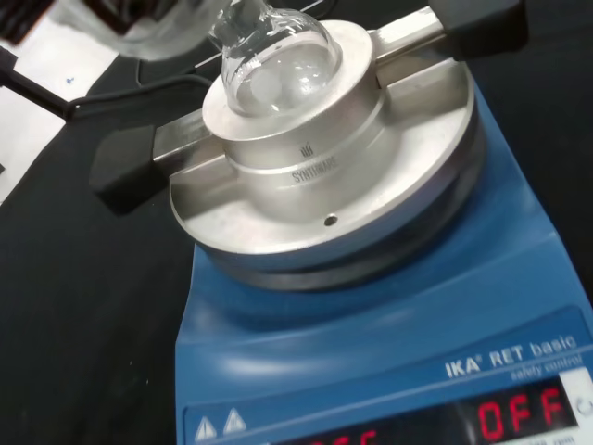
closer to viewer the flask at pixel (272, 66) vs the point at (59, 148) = the flask at pixel (272, 66)
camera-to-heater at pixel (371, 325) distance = 8.5 in
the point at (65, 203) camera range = 19.1 in
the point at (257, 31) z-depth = 9.1 in
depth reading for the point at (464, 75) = 9.2 in
